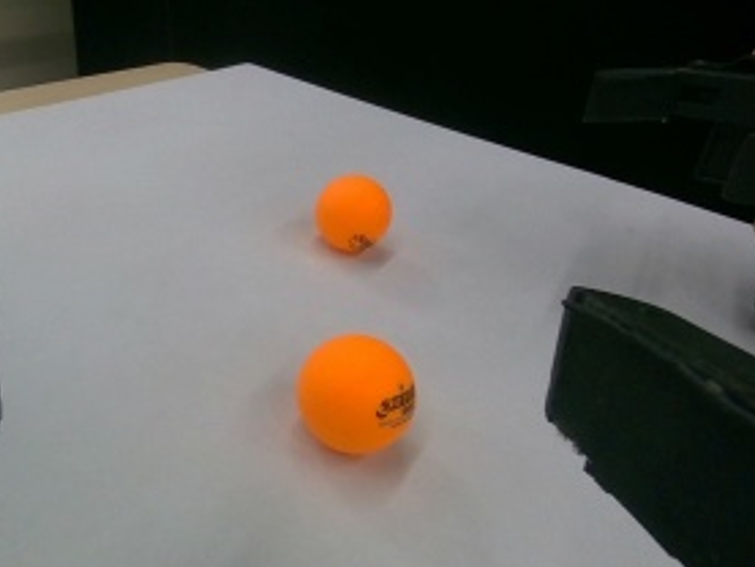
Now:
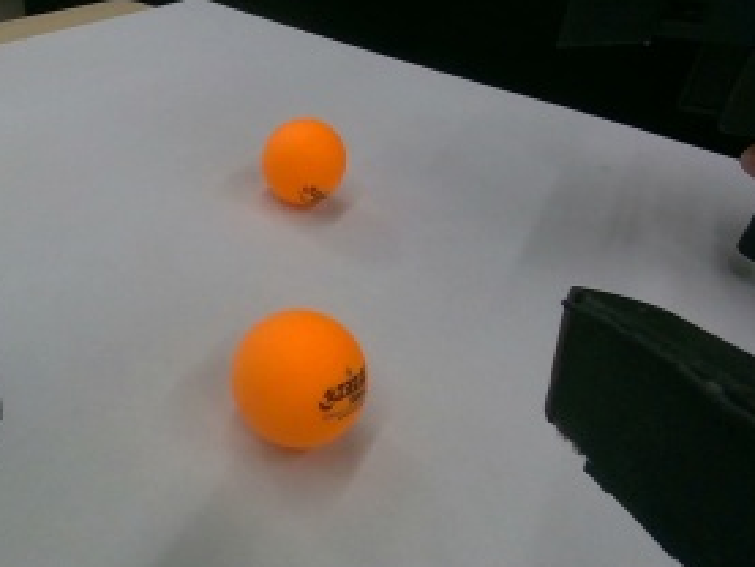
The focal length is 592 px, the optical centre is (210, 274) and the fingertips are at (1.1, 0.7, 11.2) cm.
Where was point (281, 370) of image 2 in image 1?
[342, 383]
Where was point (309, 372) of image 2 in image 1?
[367, 385]
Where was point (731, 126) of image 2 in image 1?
[732, 195]
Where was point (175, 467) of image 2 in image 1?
[245, 467]
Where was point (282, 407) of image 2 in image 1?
[343, 415]
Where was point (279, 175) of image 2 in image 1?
[330, 224]
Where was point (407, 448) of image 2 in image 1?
[450, 460]
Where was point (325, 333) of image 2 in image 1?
[380, 354]
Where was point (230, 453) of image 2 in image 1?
[292, 459]
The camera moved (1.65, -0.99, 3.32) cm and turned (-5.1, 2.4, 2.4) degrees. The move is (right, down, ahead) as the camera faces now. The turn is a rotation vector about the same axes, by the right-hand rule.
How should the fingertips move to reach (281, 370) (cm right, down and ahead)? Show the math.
Same point in image 1: (342, 383)
Lens distortion: small
Without the rotation = (342, 383) rotated by (5.1, -2.4, -2.4) degrees = (318, 324)
Disparity in y = 324 − 370 = -46 px
Pixels from centre = 324 − 274 = 50 px
Depth = (focal length × move down − pixels from centre × move ahead) / disparity = (592 × (-0.99) − 50 × 3.32) / (-46) = (-586.08 − 166) / (-46) = -752.08 / (-46) = 16.3 cm
Right of the camera = (x − centre x) × depth / focal length = (281 − 210) × 16.3 / 592 = 2.0 cm
Down from the camera = (y − centre y) × depth / focal length = (370 − 274) × 16.3 / 592 = 2.6 cm
From the fingertips = (right, down, depth) − fingertips = (2.0, 2.6, 16.3) − (1.1, 0.7, 11.2) = (0.9, 1.9, 5.1) cm
Is that point where the fingertips would close? no
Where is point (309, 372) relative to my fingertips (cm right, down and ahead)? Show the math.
Same point in image 1: (367, 385)
Lens distortion: small
Without the rotation = (367, 385) rotated by (5.1, -2.4, -2.4) degrees = (342, 324)
Disparity in y = 324 − 372 = -48 px
Pixels from centre = 324 − 274 = 50 px
Depth = (focal length × move down − pixels from centre × move ahead) / disparity = (592 × (-0.99) − 50 × 3.32) / (-48) = (-586.08 − 166) / (-48) = -752.08 / (-48) = 15.7 cm
Right of the camera = (x − centre x) × depth / focal length = (309 − 210) × 15.7 / 592 = 2.6 cm
Down from the camera = (y − centre y) × depth / focal length = (372 − 274) × 15.7 / 592 = 2.6 cm
From the fingertips = (right, down, depth) − fingertips = (2.6, 2.6, 15.7) − (1.1, 0.7, 11.2) = (1.5, 1.9, 4.5) cm
Is that point where the fingertips would close? no
